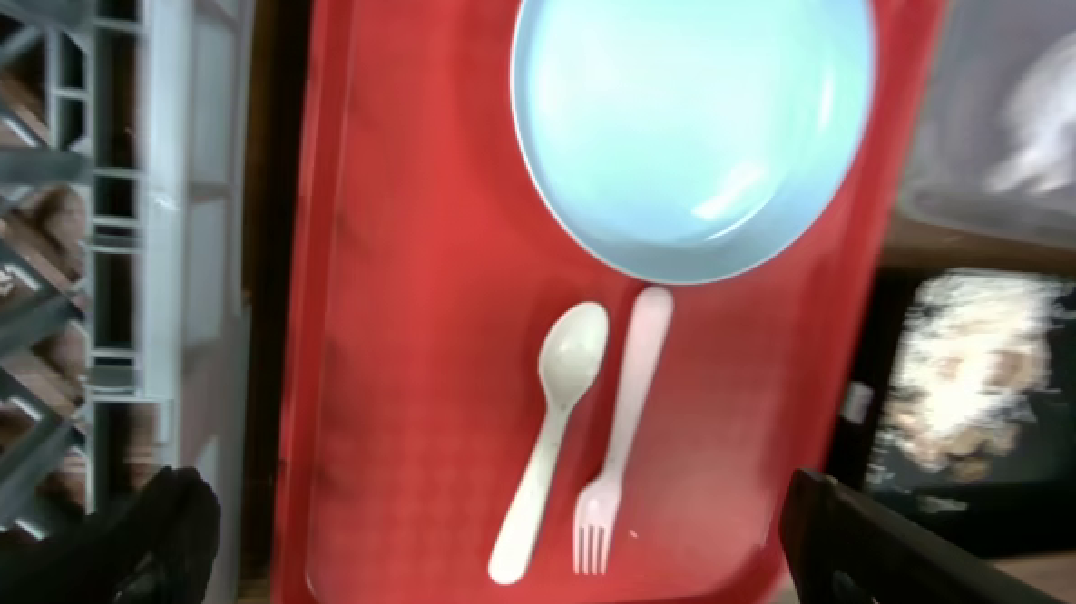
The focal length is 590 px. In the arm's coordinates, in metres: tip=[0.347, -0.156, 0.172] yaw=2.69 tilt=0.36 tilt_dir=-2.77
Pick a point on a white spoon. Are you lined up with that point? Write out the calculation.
White spoon: pixel (568, 354)
Going straight down, the gripper lands at: (399, 288)
Gap right in the picture ~ 0.081 m
Gap up in the picture ~ -0.034 m
Picture right, in the arm's axes = (cos(yaw), sin(yaw)) = (cos(2.69), sin(2.69)) = (-0.900, 0.436)
Picture up, in the arm's axes = (-sin(yaw), cos(yaw)) = (-0.436, -0.900)
Move = gap right * picture right + gap up * picture up = 0.081 * (-0.900, 0.436) + (-0.034) * (-0.436, -0.900) = (-0.058, 0.066) m
Target = tip + move = (0.347, -0.156) + (-0.058, 0.066) = (0.289, -0.090) m
Length of the move = sqrt((-0.058)**2 + 0.066**2) = 0.088 m
Lined up (within 0.02 m)? 0.088 >= 0.02, so no
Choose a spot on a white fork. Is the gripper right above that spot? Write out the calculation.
White fork: pixel (597, 505)
Going straight down, the gripper lands at: (399, 288)
Gap right in the picture ~ 0.103 m
Gap up in the picture ~ -0.121 m
Picture right, in the arm's axes = (cos(yaw), sin(yaw)) = (cos(2.69), sin(2.69)) = (-0.900, 0.436)
Picture up, in the arm's axes = (-sin(yaw), cos(yaw)) = (-0.436, -0.900)
Move = gap right * picture right + gap up * picture up = 0.103 * (-0.900, 0.436) + (-0.121) * (-0.436, -0.900) = (-0.040, 0.154) m
Target = tip + move = (0.347, -0.156) + (-0.040, 0.154) = (0.307, -0.002) m
Length of the move = sqrt((-0.040)**2 + 0.154**2) = 0.159 m
Lined up (within 0.02 m)? 0.159 >= 0.02, so no
